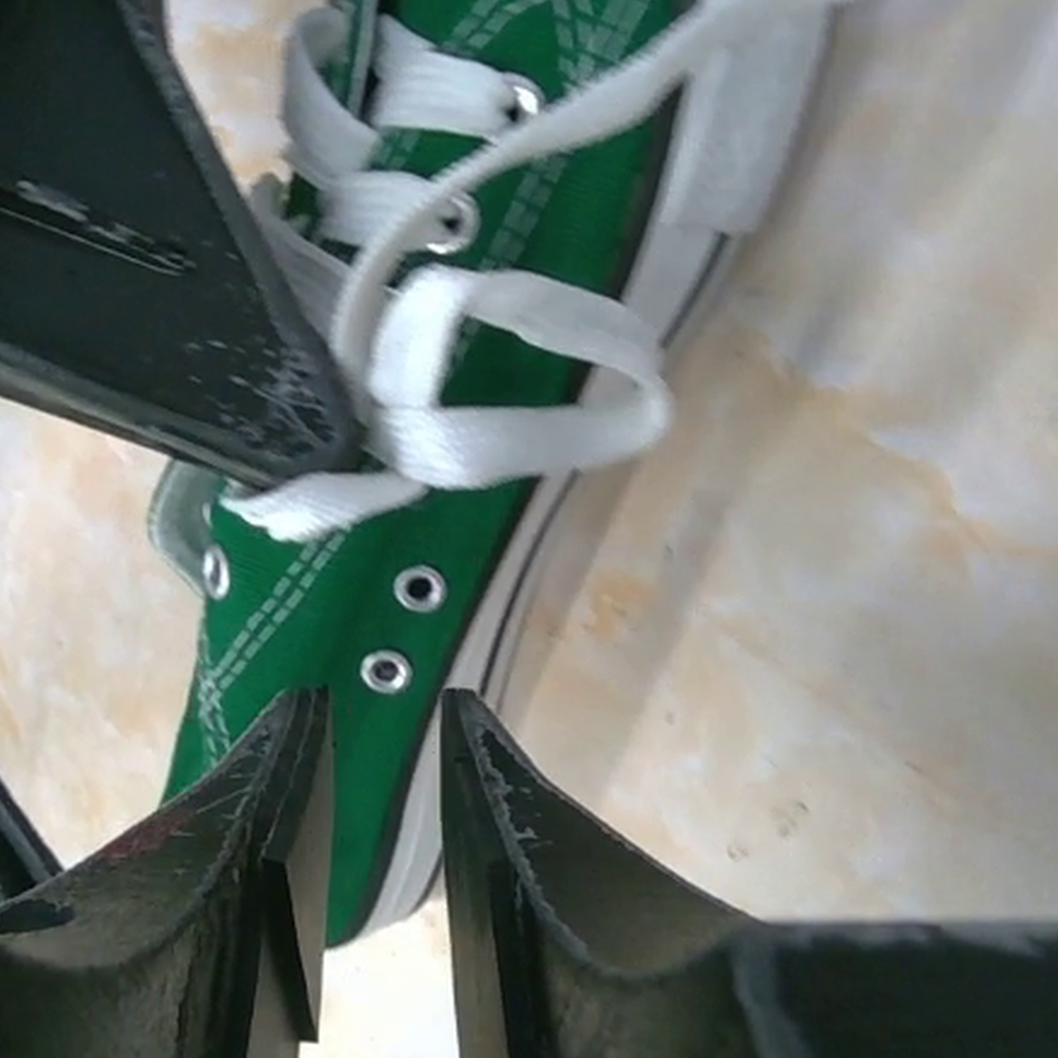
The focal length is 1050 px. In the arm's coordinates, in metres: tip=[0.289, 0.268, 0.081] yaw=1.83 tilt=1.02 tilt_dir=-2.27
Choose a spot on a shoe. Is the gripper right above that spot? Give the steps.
Shoe: pixel (515, 211)
Spot straight below the gripper: (628, 651)
Error right in the image ≈ 0.008 m, ignoring height (the point only appears left of the landing spot because of the viewpoint)
Error up in the image ≈ 0.071 m
Image right, in the arm's axes = (cos(yaw), sin(yaw)) = (cos(1.83), sin(1.83)) = (-0.256, 0.967)
Image up, in the arm's axes = (-sin(yaw), cos(yaw)) = (-0.967, -0.256)
Move = error right × image right + error up × image up = 0.008 × (-0.256, 0.967) + 0.071 × (-0.967, -0.256) = (-0.071, -0.010) m
New position = tip + move = (0.289, 0.268) + (-0.071, -0.010) = (0.218, 0.258) m
Length of the move = √((-0.071)² + (-0.010)²) = 0.072 m
Lined up (within 0.02 m)? 0.072 ≥ 0.02, so no
